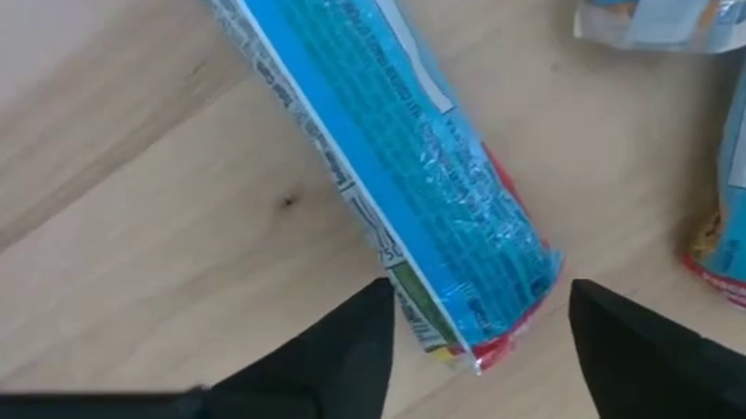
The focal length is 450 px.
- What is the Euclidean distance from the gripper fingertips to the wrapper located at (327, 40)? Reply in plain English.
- Right now, the wrapper located at (327, 40) is 0.068 m from the gripper tips.
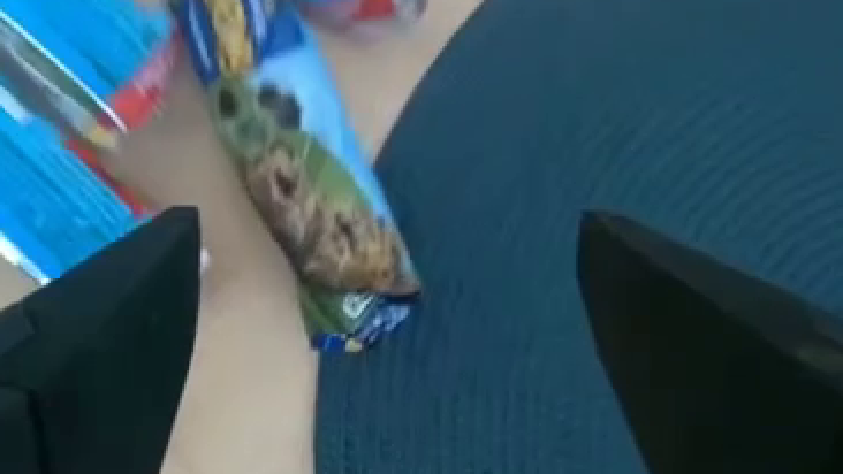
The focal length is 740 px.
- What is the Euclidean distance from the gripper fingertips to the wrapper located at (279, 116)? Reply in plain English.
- Right now, the wrapper located at (279, 116) is 0.098 m from the gripper tips.
